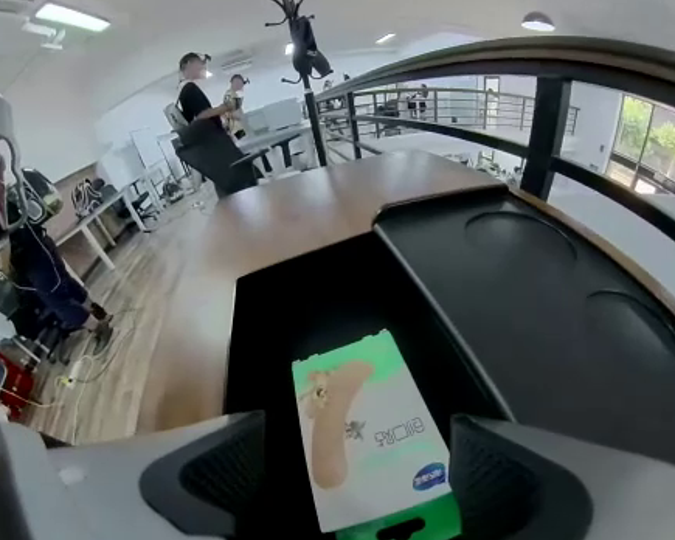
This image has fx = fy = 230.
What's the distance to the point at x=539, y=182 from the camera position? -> approximately 38.1 cm
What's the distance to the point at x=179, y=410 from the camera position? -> approximately 16.7 cm
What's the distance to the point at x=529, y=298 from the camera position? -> approximately 10.4 cm
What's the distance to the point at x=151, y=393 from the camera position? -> approximately 18.7 cm
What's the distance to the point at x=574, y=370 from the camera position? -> approximately 6.7 cm
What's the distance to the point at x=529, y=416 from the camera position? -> approximately 6.1 cm
